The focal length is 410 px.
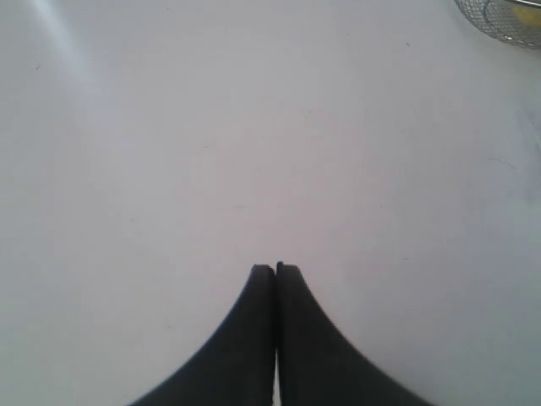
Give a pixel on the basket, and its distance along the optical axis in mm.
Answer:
(494, 25), 366 mm

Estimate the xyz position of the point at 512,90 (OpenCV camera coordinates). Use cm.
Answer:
(18.7, -7.2, 32.3)

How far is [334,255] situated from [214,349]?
17.6 centimetres

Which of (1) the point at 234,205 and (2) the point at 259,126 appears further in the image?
(2) the point at 259,126

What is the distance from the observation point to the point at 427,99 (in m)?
0.33

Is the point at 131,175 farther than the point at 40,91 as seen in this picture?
No

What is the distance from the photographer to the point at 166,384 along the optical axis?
0.211 feet

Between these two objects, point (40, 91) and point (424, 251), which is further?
point (40, 91)

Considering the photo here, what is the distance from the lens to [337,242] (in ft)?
0.82

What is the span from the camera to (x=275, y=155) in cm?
30.5

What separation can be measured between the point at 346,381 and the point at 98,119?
345mm

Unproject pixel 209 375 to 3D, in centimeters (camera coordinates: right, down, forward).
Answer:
(-0.9, 3.0, 6.6)

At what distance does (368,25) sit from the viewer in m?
0.41

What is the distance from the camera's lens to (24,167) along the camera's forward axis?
0.33 meters

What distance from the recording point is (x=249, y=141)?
0.32 meters

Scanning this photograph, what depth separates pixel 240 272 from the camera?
24.4 centimetres

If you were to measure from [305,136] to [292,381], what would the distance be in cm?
25.9

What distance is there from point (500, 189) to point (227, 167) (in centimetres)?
18.0
